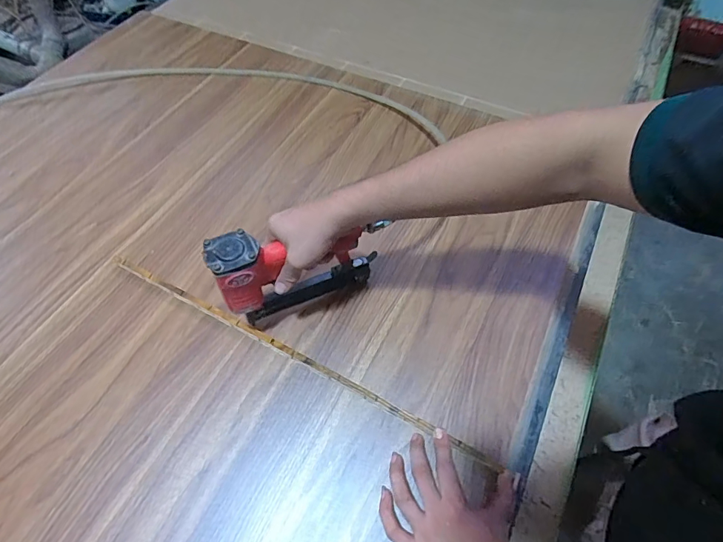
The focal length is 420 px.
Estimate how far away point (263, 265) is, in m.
0.554
